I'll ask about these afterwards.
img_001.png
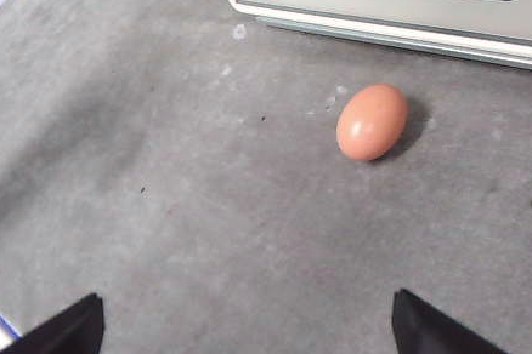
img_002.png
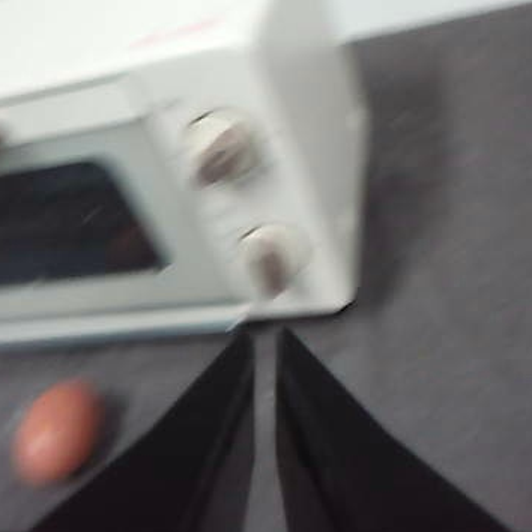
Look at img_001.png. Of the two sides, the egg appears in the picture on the right.
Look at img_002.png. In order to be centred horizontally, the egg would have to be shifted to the right.
